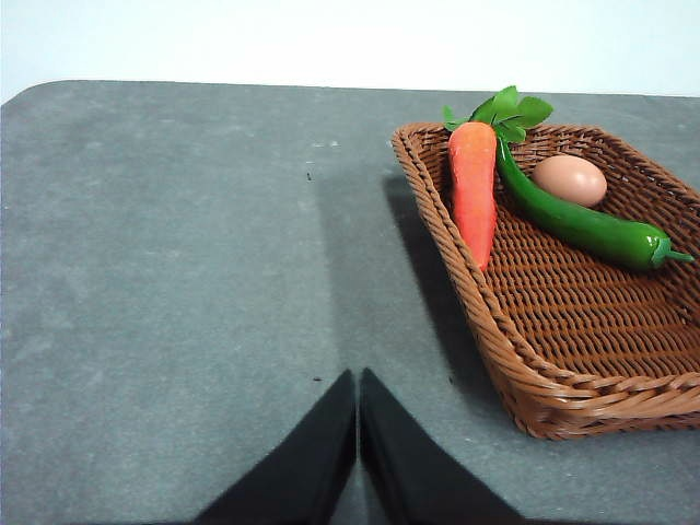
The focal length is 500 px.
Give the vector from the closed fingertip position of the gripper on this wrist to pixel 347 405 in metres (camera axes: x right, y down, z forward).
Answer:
(-0.003, -0.001, -0.022)

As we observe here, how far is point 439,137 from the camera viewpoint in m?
0.42

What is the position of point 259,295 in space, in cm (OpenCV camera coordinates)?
(-6.4, 2.1, 32.4)

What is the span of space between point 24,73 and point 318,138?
0.41 meters

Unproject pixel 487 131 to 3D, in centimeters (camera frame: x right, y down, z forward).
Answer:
(10.0, -10.2, 38.7)

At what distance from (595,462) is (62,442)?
251 millimetres

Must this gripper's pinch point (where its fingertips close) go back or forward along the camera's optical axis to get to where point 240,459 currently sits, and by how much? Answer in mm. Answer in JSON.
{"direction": "forward", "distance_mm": 106}

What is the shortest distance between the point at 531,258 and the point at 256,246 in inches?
7.88

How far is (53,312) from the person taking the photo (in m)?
0.30

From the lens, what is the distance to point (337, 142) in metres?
0.54

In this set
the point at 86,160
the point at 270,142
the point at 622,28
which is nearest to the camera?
the point at 86,160

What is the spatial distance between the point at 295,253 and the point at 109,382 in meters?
0.15

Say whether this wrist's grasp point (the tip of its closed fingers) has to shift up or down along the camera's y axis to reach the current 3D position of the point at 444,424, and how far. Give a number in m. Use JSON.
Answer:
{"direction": "down", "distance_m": 0.052}

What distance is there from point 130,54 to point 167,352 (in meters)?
0.52

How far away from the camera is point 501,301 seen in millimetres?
315

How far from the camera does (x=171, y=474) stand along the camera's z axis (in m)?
0.22

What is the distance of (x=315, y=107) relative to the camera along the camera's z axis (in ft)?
2.06

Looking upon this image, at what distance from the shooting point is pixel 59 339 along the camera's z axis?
282 mm

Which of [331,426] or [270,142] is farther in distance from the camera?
[270,142]

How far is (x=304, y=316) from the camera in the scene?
0.31 m

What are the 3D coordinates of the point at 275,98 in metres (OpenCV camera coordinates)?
(-0.107, -0.212, 0.643)

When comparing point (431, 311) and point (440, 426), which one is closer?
point (440, 426)

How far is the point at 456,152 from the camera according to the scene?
382 mm

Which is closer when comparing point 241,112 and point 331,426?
point 331,426

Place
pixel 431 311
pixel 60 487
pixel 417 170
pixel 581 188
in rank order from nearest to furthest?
pixel 60 487, pixel 431 311, pixel 417 170, pixel 581 188

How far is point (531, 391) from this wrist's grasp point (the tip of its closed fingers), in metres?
0.10

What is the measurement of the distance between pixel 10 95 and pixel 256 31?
0.33 metres
